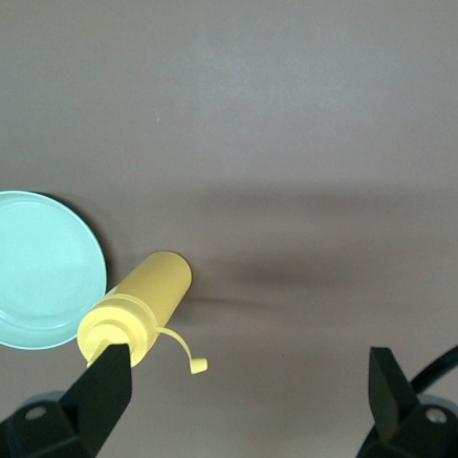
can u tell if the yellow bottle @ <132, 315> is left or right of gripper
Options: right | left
left

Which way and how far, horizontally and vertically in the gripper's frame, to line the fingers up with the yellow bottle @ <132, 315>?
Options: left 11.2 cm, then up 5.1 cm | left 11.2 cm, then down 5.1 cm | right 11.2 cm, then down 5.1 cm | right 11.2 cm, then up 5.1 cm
left 11.2 cm, then down 5.1 cm

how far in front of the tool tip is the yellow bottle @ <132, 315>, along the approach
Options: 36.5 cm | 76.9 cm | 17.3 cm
17.3 cm

